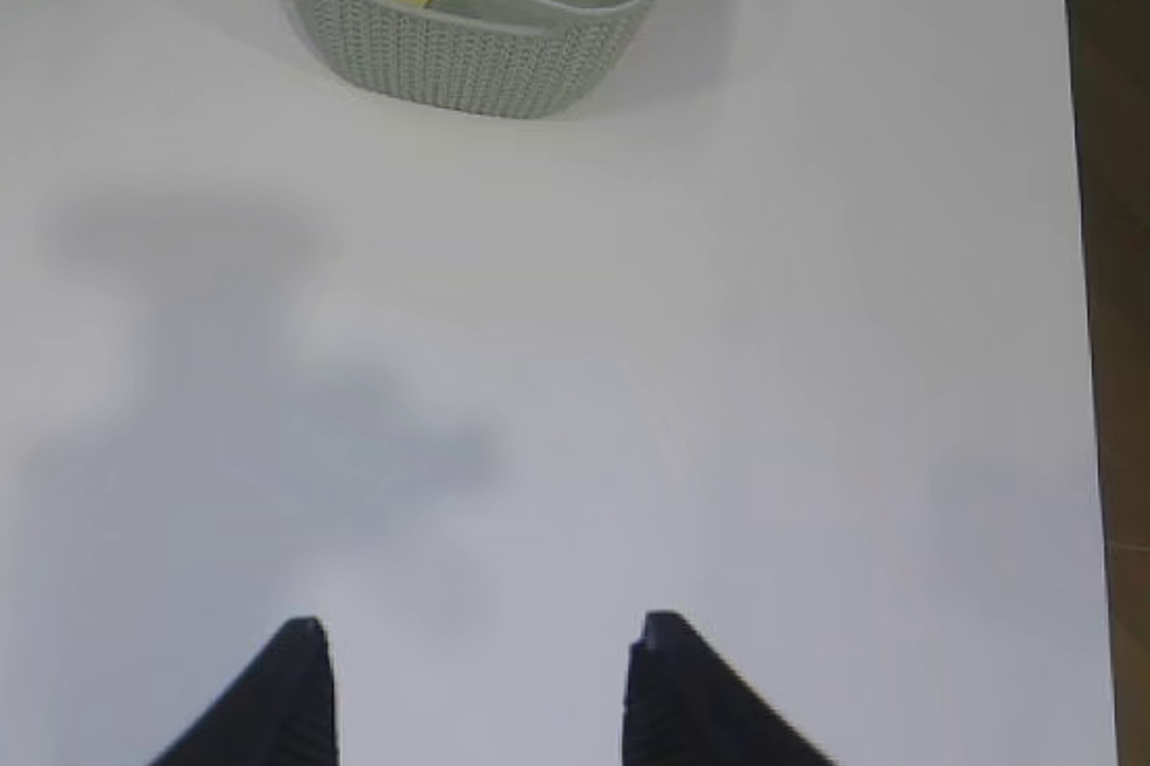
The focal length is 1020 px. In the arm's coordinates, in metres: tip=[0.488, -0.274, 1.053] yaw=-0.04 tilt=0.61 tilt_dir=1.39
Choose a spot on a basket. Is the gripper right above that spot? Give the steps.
Basket: at (512, 42)
Spot straight below the gripper: (390, 627)
Gap right in the picture ≈ 0.041 m
Gap up in the picture ≈ 0.212 m
Picture right, in the arm's axes = (cos(yaw), sin(yaw)) = (cos(-0.04), sin(-0.04)) = (0.999, -0.040)
Picture up, in the arm's axes = (-sin(yaw), cos(yaw)) = (0.040, 0.999)
Move = gap right * picture right + gap up * picture up = 0.041 * (0.999, -0.040) + 0.212 * (0.040, 0.999) = (0.049, 0.210) m
Target = tip + move = (0.488, -0.274) + (0.049, 0.210) = (0.537, -0.064) m
Length of the move = sqrt(0.049^2 + 0.210^2) = 0.216 m
Lined up (within 0.02 m)? 0.216 >= 0.02, so no
